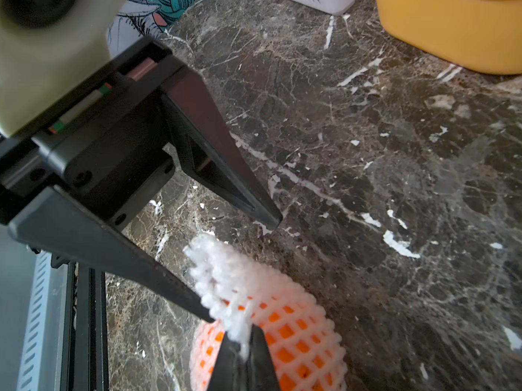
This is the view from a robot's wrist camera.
In which vertical direction within the image would the gripper move away from the yellow tub at (496, 23)?
1. up
2. down
2
Keeping the gripper still, would the yellow tub at (496, 23) need to go left to be in line with it?
1. Yes
2. No
1
Does moving the gripper forward 0.2 metres result in the fingertips passing the yellow tub at (496, 23)?
1. Yes
2. No
1
